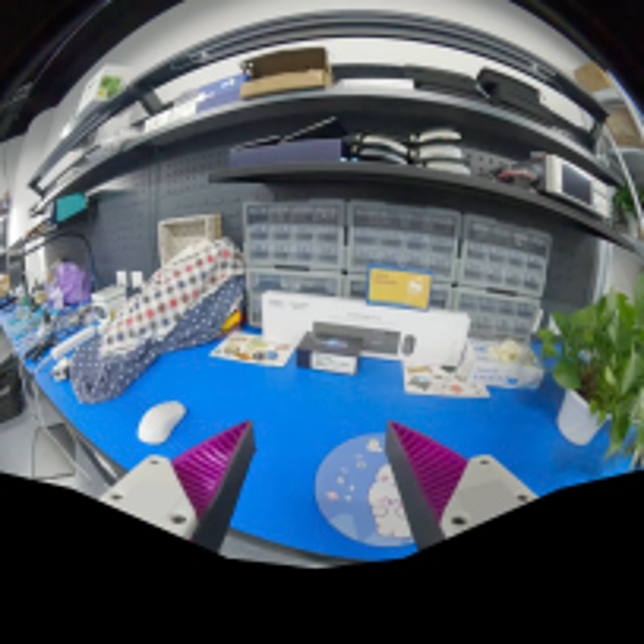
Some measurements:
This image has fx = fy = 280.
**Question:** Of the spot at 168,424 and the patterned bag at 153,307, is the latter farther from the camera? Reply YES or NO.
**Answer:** YES

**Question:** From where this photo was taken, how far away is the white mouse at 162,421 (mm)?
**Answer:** 402

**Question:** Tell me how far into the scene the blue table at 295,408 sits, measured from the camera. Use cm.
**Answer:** 51.0

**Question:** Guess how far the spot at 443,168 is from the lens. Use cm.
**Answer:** 49.9

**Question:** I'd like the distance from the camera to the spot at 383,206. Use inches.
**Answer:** 24.0

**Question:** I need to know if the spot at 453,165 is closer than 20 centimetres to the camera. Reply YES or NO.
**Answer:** NO

